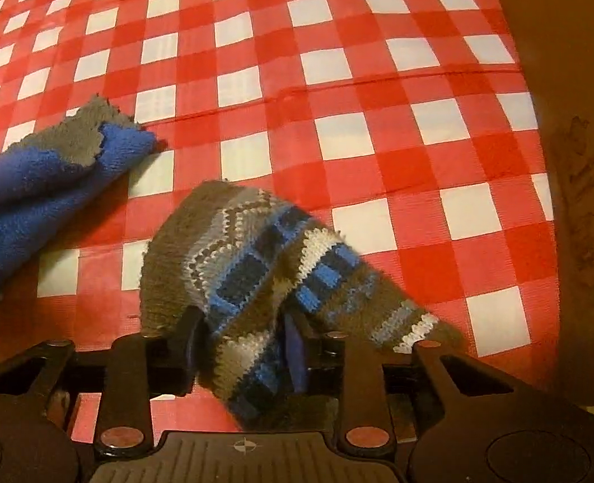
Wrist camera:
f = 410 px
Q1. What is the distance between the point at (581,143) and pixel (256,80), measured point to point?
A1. The distance is about 18.1 centimeters.

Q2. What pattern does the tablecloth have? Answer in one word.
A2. Checked

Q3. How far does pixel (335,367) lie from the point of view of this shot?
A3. About 8.9 centimeters.

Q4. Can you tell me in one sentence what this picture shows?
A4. A black gripper is holding a patterned knitted item over a red and white checked tablecloth, with a blue and grey-brown cloth lying to the left.

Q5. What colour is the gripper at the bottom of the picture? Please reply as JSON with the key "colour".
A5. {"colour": "black"}

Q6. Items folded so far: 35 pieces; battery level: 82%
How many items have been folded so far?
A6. So far, 35 pieces have been folded.

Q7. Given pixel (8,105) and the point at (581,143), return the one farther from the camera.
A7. That's pixel (8,105).

